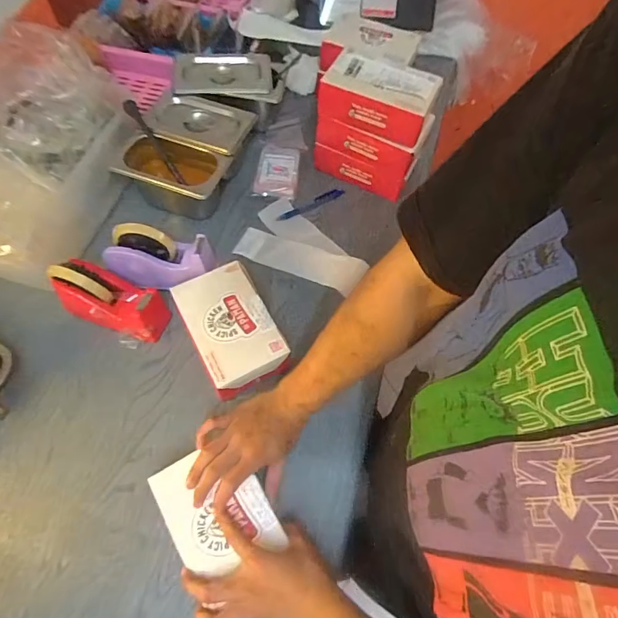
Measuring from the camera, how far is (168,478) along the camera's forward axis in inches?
20.65

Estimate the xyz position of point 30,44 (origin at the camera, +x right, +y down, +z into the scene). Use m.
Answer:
(-0.436, -0.414, 0.689)

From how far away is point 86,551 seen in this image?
52.8 centimetres

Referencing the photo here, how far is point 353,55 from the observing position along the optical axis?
2.417 feet

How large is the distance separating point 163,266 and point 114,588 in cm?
41.7

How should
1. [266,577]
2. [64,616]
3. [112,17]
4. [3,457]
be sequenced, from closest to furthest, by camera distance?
1. [266,577]
2. [64,616]
3. [3,457]
4. [112,17]

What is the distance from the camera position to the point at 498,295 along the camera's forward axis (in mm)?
247

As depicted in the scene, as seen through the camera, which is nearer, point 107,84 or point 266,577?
point 266,577

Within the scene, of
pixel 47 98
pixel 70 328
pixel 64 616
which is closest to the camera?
pixel 64 616

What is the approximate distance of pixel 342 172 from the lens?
0.819 m

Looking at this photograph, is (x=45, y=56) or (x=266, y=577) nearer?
(x=266, y=577)

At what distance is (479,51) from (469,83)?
0.068 meters

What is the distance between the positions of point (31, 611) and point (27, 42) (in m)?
0.787

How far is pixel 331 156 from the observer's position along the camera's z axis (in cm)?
80.9

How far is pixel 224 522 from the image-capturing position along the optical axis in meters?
0.487

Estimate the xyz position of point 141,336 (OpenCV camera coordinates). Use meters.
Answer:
(-0.248, 0.041, 0.650)

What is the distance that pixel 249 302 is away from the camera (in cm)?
63.5

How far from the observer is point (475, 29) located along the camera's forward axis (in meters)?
1.091

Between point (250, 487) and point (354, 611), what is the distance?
174mm

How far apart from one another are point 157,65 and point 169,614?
3.237ft

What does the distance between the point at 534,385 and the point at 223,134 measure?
68.3 cm

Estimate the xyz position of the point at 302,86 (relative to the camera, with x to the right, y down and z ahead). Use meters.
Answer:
(-0.015, -0.498, 0.984)

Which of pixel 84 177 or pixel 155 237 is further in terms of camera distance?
pixel 84 177
